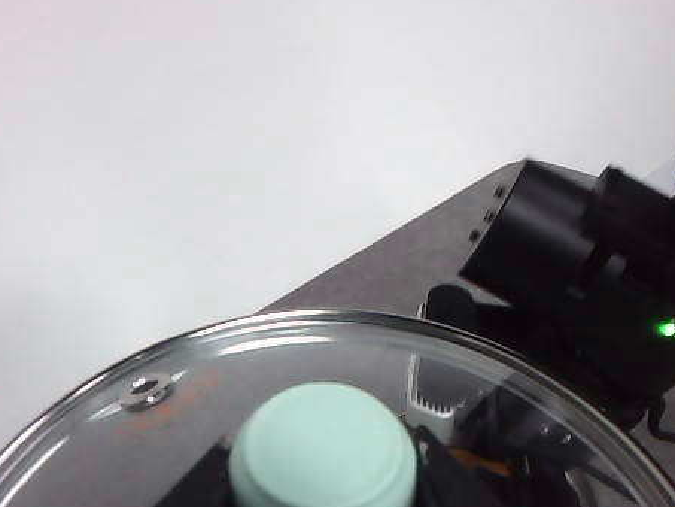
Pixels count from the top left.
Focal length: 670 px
Input: Give me the depth of pixel column 607, row 324.
A: 51 cm
B: 29 cm
Output: B
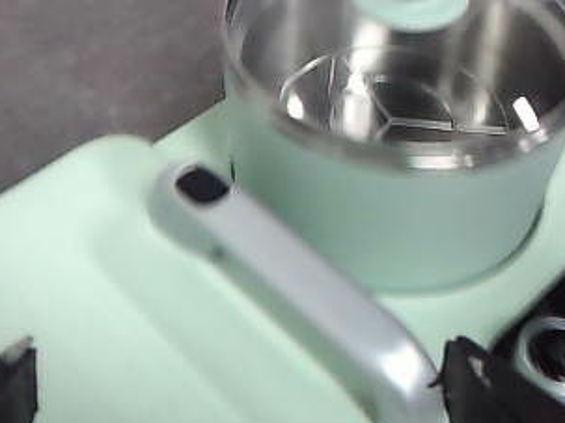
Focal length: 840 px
Input: Give me the depth of pixel column 247, row 10.
A: 38 cm
B: 62 cm
Output: A
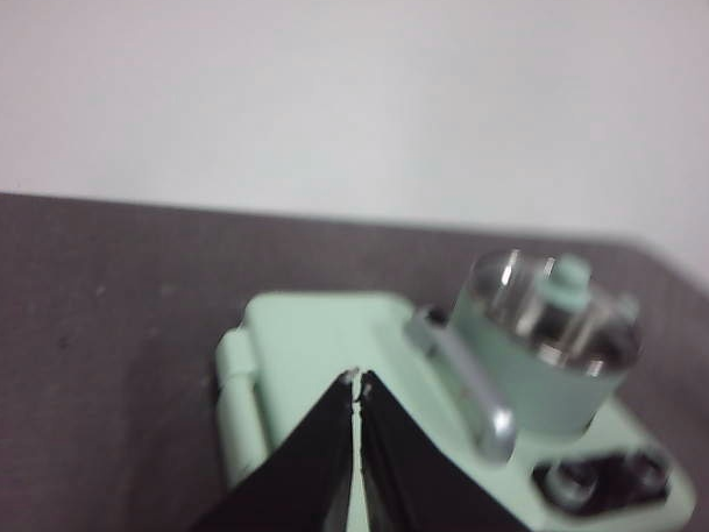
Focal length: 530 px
Input: Give me the depth of pixel column 697, row 229.
A: 173 cm
B: 118 cm
Output: B
